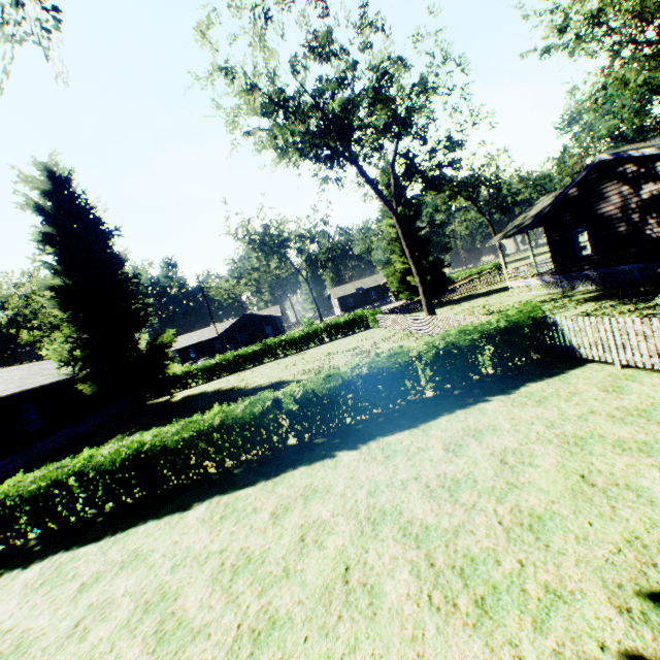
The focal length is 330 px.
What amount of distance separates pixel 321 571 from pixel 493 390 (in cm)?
699

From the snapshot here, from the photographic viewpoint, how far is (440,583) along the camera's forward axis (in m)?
4.27

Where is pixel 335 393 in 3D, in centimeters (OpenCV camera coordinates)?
(17, 185, 963)

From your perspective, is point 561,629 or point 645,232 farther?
point 645,232

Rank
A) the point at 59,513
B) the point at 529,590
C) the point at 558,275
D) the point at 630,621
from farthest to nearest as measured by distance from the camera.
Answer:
the point at 558,275 → the point at 59,513 → the point at 529,590 → the point at 630,621

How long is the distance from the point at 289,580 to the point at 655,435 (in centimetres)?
659

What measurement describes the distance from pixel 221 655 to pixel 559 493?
5.29 m

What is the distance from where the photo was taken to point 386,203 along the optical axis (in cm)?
2303

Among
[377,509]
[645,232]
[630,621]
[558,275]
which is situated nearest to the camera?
[630,621]

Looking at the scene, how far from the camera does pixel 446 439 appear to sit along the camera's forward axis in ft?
25.4

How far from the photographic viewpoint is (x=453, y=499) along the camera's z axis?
5711mm

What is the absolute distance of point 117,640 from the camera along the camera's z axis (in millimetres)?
5004

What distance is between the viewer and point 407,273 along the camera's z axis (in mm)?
35844

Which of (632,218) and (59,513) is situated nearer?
(59,513)

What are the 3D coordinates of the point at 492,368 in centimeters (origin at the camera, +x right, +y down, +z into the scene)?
(497, 118, 1009)

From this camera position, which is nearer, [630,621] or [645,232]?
[630,621]

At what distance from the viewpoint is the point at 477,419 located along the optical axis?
27.0 ft

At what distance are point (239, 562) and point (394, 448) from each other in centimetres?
410

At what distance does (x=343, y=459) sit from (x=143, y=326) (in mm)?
24402

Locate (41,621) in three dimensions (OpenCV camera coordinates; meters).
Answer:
(-5.22, 5.27, 5.97)

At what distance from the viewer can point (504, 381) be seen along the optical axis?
10055 mm

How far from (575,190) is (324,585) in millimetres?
22417

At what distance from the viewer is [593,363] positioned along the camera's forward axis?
9297 mm
